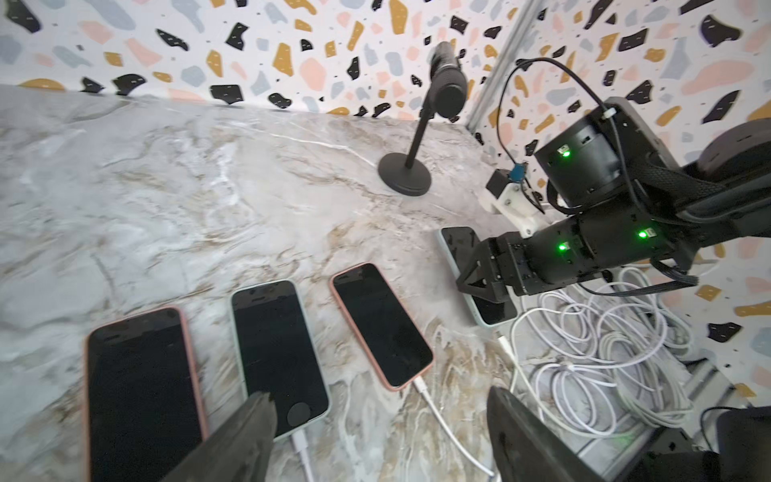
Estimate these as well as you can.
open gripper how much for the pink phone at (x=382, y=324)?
about 0.070 m
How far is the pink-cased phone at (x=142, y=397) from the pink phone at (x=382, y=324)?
about 0.227 m
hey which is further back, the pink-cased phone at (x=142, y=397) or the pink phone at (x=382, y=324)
the pink phone
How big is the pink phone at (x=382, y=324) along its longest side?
about 0.147 m
